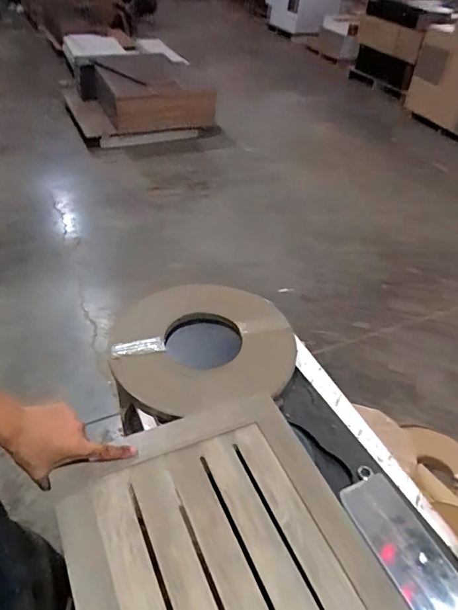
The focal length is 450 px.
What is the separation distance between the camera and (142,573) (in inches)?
23.00

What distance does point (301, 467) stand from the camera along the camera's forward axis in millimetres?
707

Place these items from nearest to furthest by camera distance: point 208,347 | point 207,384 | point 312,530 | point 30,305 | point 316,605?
point 316,605, point 312,530, point 207,384, point 208,347, point 30,305

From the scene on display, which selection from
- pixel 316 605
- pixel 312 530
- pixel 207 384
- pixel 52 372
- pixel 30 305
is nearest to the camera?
pixel 316 605

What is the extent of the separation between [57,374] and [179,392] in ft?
4.12

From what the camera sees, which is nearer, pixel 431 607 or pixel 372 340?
pixel 431 607

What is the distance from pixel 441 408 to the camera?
76.21 inches

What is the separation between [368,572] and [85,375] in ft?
5.02

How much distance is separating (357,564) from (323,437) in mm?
251

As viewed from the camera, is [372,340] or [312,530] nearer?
[312,530]

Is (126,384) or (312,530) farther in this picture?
(126,384)

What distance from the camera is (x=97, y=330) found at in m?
2.16

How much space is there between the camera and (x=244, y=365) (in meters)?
0.92

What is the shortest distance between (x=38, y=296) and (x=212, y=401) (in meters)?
1.76

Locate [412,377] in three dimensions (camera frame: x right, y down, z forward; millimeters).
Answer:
(819, 323, 2002)

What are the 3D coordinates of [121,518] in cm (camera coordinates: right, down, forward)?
(-15.0, 29.8, 62.6)

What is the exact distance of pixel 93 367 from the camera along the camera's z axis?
1.94m

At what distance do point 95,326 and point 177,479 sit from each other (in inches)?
63.36

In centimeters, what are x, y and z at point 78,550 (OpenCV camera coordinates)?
(-19.8, 32.3, 59.1)

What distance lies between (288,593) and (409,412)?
158.2 centimetres

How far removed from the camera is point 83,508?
0.63 meters

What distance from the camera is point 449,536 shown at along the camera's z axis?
2.414ft

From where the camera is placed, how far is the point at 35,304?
7.355 feet
